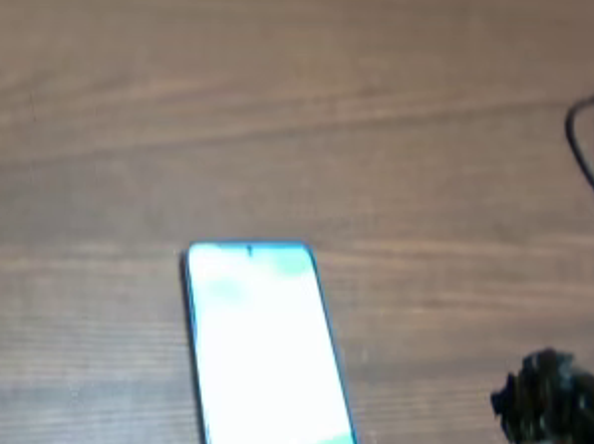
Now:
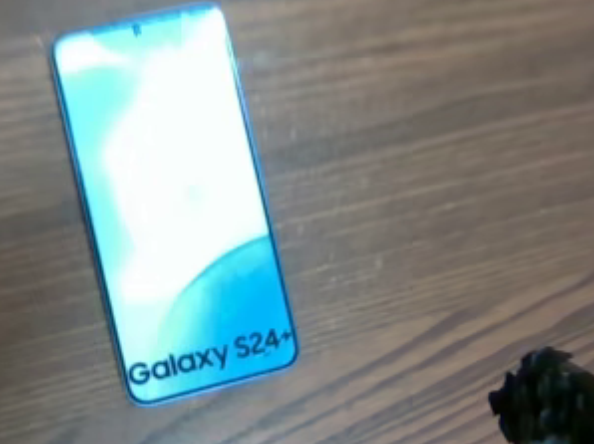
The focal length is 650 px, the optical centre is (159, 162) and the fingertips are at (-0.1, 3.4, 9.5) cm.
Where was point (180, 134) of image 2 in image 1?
[280, 336]
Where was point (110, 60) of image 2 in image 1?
[229, 270]
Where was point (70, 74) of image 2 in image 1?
[198, 275]
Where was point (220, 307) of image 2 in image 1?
out of view
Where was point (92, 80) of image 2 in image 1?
[215, 283]
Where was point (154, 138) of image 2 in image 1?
[259, 335]
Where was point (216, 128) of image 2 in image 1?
[308, 337]
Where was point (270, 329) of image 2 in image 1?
out of view
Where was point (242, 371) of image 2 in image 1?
out of view
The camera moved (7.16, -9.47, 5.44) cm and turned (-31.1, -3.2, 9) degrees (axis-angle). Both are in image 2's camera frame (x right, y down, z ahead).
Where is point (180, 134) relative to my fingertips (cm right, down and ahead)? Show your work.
Same point in image 1: (280, 336)
Lens distortion: small
Corrected for the turn = (280, 336) rotated by (31.1, 3.2, -9) degrees = (318, -50)
Shift in y = -50 - 134 = -184 px
Pixels from centre = -50 - 162 = -212 px
Depth = (focal length × move down - pixels from centre × move ahead) / shift = (650 × (-9.47) - (-212) × 5.44) / (-184) = (-6155.5 - (-1153.28)) / (-184) = -5002.22 / (-184) = 27.2 cm
Right of the camera = (x - centre x) × depth / focal length = (180 - 159) × 27.2 / 650 = 0.9 cm
Down from the camera = (y - centre y) × depth / focal length = (134 - 162) × 27.2 / 650 = -1.2 cm
Offset = (right, down, depth) - fingertips = (0.9, -1.2, 27.2) - (-0.1, 3.4, 9.5) = (1.0, -4.6, 17.7) cm
Is that point where the fingertips would close? no
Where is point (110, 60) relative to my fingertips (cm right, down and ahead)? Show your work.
Same point in image 1: (229, 270)
Lens distortion: small
Corrected for the turn = (229, 270) rotated by (31.1, 3.2, -9) degrees = (260, -112)
Shift in y = -112 - 60 = -172 px
Pixels from centre = -112 - 162 = -274 px
Depth = (focal length × move down - pixels from centre × move ahead) / shift = (650 × (-9.47) - (-274) × 5.44) / (-172) = (-6155.5 - (-1490.56)) / (-172) = -4664.94 / (-172) = 27.1 cm
Right of the camera = (x - centre x) × depth / focal length = (110 - 159) × 27.1 / 650 = -2.0 cm
Down from the camera = (y - centre y) × depth / focal length = (60 - 162) × 27.1 / 650 = -4.3 cm
Offset = (right, down, depth) - fingertips = (-2.0, -4.3, 27.1) - (-0.1, 3.4, 9.5) = (-1.9, -7.7, 17.6) cm
Is that point where the fingertips would close? no
